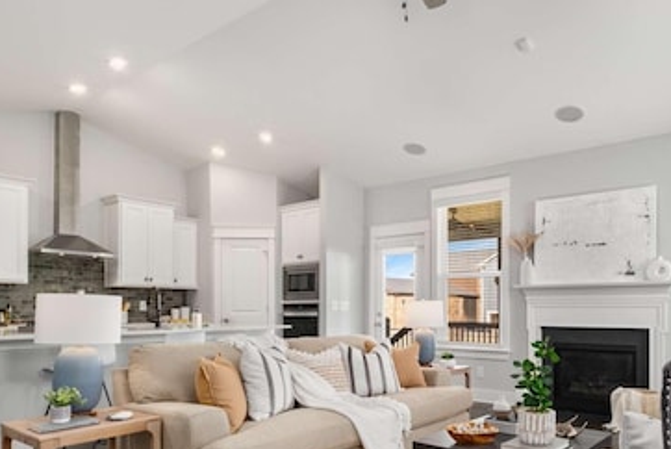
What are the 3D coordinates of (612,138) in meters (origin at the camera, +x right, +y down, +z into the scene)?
(2.64, -0.82, 5.00)

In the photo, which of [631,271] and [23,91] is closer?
[631,271]

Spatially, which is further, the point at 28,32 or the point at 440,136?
the point at 440,136

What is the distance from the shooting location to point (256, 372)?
10.5ft

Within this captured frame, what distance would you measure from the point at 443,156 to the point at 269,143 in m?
2.12

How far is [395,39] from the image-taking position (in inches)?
183

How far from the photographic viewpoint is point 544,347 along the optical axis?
2.52m

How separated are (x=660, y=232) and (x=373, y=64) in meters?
2.98

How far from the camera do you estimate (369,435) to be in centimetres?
310

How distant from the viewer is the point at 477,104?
5.10 meters

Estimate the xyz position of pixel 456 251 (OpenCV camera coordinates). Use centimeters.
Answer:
(143, 32, 627)

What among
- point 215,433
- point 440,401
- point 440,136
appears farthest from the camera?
point 440,136

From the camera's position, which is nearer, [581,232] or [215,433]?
[215,433]

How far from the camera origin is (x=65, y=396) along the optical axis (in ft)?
8.81

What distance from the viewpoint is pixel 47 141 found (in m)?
7.06

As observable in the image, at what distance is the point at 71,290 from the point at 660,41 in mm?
6651

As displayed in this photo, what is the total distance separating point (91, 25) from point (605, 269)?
15.5 feet

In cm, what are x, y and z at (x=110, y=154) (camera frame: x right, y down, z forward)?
(-276, -82, 764)

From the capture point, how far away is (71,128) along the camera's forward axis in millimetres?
7056

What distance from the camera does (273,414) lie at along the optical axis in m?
3.13

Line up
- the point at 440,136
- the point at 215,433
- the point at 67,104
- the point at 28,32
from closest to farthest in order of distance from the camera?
the point at 215,433 < the point at 28,32 < the point at 440,136 < the point at 67,104

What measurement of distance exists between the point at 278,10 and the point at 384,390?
10.0 ft

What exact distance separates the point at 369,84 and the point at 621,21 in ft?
7.41
